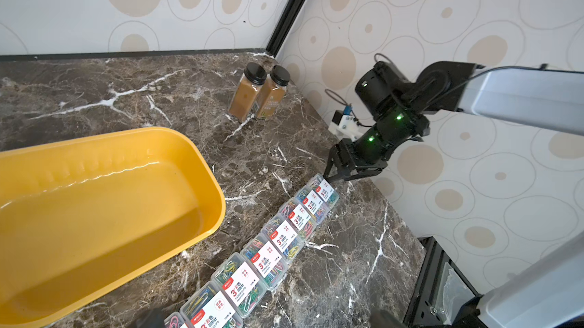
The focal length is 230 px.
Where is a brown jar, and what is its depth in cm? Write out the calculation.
Pixel: (253, 78)
Edge pixels: (235, 116), (259, 65)
Span in the image = √((259 − 235)² + (116 − 65)²) = 56 px
Real span ≈ 10.6 cm
Distance = focal length × real span / span in the image = 230 × 10.6 / 56 = 43.5 cm
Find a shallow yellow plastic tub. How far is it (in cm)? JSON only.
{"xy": [61, 218], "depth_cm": 27.2}
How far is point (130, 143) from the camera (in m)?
0.307
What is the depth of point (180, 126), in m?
0.423
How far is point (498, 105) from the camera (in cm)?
29.5
